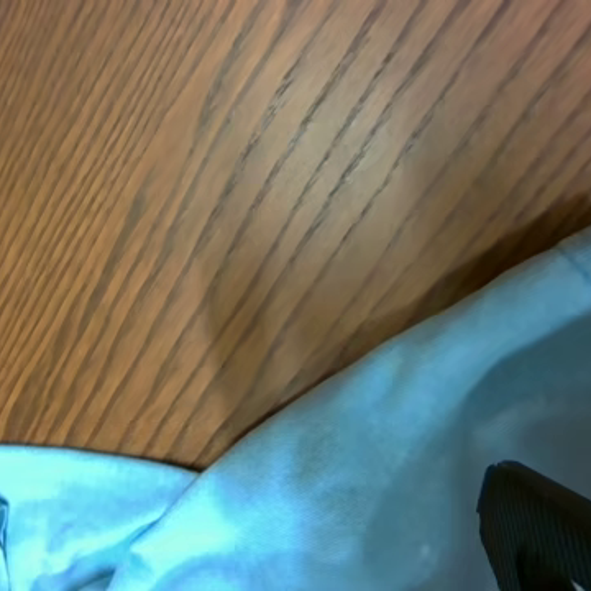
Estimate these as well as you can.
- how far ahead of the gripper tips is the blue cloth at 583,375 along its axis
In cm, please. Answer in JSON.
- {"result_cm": 5.2}
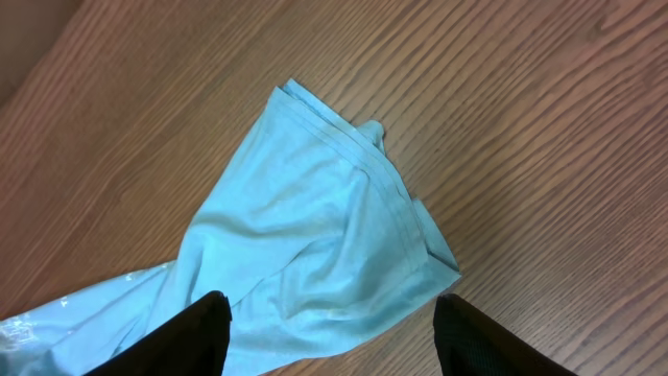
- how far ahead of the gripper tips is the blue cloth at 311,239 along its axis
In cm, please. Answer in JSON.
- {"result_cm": 18.3}
